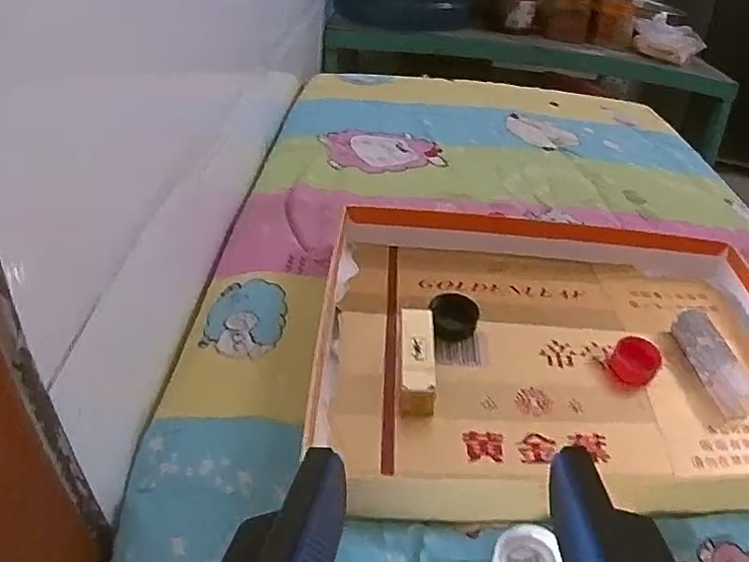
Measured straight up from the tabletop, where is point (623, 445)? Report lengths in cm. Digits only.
0.0
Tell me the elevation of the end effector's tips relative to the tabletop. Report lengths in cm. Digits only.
12.7
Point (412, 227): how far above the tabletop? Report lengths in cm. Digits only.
2.0
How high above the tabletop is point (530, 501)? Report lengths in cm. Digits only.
1.8
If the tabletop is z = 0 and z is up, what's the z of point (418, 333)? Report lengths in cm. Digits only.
2.4
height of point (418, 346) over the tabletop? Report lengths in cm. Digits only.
2.3
